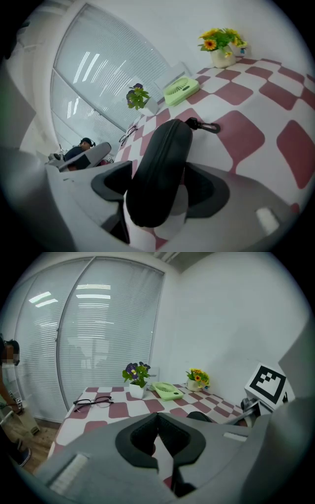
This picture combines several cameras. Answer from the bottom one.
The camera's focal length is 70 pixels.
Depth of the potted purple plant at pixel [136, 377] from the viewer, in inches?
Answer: approx. 10.6 inches
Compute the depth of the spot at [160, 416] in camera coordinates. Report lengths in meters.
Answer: approx. 0.093 meters
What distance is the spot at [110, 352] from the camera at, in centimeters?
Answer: approx. 64.5 centimeters
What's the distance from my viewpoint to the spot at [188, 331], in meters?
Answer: approx. 0.678 meters
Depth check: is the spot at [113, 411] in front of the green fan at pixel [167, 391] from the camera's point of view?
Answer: yes
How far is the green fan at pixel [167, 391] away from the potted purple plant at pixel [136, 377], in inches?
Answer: approx. 6.8 inches
